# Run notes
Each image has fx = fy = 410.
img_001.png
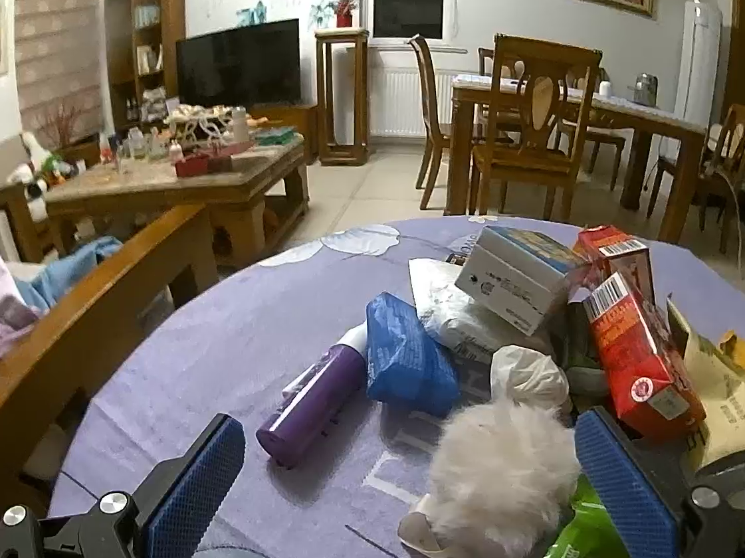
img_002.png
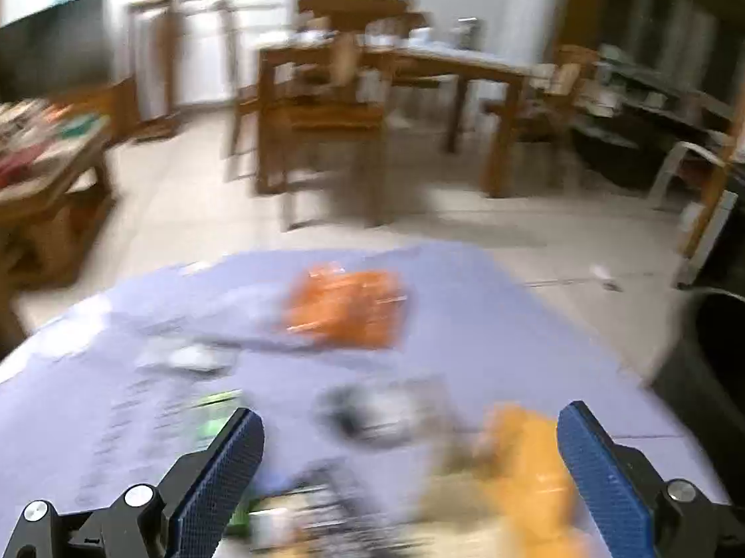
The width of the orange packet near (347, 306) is 5.6 cm.
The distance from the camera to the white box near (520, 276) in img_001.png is 20.9 cm.
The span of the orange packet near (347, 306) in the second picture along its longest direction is 8.7 cm.
